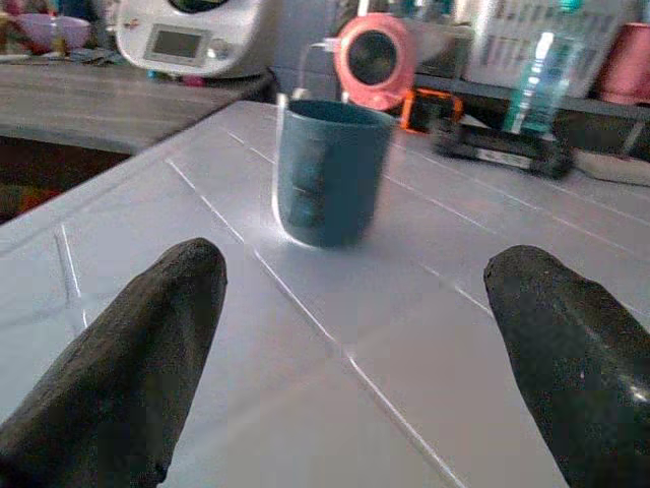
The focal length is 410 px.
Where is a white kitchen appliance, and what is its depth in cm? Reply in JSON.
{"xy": [188, 38], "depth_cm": 76.3}
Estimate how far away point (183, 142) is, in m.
0.447
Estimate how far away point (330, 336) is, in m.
0.193
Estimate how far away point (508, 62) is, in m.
0.634
